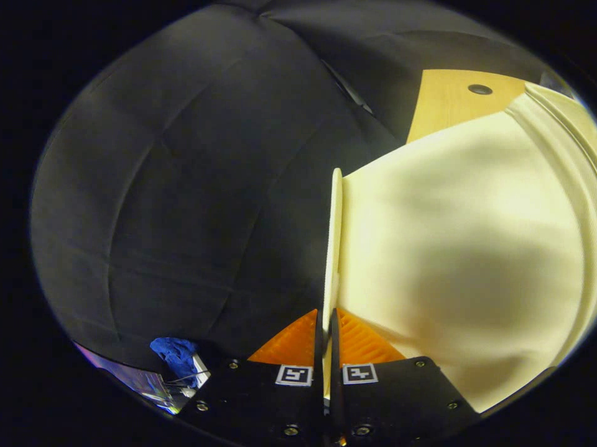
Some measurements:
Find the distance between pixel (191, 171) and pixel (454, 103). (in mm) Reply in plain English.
I get 578 millimeters.

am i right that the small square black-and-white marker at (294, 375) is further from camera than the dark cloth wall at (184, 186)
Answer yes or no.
No

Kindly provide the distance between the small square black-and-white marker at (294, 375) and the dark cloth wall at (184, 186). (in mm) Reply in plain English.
It's about 471 millimeters.

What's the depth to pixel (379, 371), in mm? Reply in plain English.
About 57 millimeters from the camera.

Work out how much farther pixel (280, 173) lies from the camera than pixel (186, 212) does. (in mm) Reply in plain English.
That's about 131 millimeters.

